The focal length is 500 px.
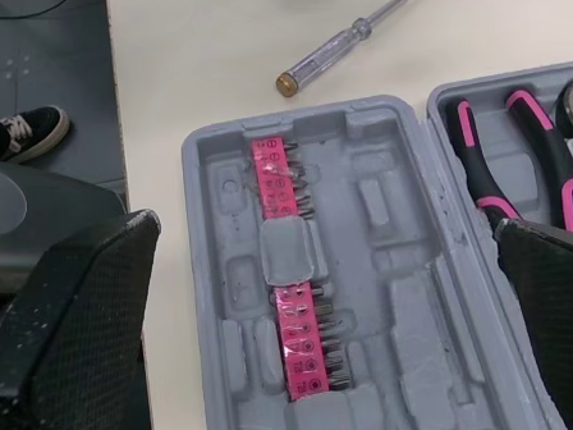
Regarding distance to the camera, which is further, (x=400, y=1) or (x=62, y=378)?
(x=400, y=1)

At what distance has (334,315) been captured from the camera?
223 millimetres

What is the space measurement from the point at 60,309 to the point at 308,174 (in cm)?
19.8

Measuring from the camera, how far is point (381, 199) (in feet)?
0.802

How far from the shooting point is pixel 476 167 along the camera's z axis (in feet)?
0.790

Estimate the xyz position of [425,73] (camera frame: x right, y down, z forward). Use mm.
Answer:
(80, -81, 284)

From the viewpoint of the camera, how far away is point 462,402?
0.202m

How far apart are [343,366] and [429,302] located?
0.046m

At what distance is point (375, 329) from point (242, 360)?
0.191 feet

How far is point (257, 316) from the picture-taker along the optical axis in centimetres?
22.6

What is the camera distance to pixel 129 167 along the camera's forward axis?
0.906 feet

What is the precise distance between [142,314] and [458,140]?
0.199 metres

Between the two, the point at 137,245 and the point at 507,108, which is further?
the point at 507,108

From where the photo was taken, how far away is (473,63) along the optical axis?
11.22 inches

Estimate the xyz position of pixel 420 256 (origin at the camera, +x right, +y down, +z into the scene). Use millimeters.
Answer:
(61, 19, 230)

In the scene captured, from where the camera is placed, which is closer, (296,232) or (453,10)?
(296,232)

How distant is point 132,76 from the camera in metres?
0.303

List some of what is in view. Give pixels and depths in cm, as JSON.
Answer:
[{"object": "pink bit strip", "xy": [296, 307], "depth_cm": 21.9}]
